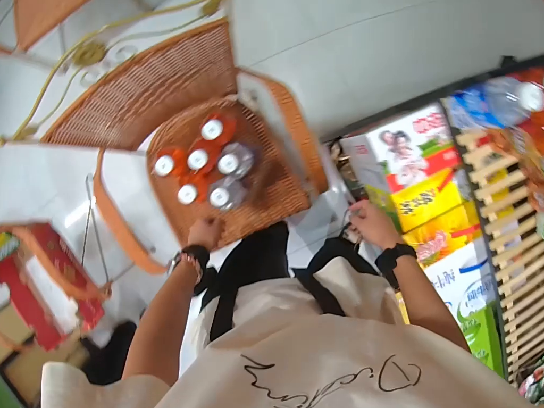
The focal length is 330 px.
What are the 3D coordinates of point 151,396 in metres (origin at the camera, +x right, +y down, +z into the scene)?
(-0.099, 0.148, 0.212)

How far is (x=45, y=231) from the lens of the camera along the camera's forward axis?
93.1 cm

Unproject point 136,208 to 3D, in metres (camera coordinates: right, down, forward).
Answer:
(-0.621, 0.008, 1.407)

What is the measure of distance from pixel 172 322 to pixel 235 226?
1.831ft

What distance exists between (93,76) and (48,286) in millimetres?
963

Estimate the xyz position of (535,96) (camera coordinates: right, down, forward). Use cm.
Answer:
(37.6, -17.2, 34.2)

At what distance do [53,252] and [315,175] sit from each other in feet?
2.875

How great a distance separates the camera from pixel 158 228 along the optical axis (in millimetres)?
1413

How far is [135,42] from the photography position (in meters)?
0.445

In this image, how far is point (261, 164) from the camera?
926 millimetres

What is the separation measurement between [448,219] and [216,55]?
2.078 ft

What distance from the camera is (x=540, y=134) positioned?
41.9cm

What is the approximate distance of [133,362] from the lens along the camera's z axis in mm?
331

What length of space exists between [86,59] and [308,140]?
0.495 metres

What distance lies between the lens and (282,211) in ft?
3.112

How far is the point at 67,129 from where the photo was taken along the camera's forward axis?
1.764ft

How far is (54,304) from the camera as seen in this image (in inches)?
40.49

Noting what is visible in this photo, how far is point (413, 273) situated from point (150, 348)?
39.5 cm
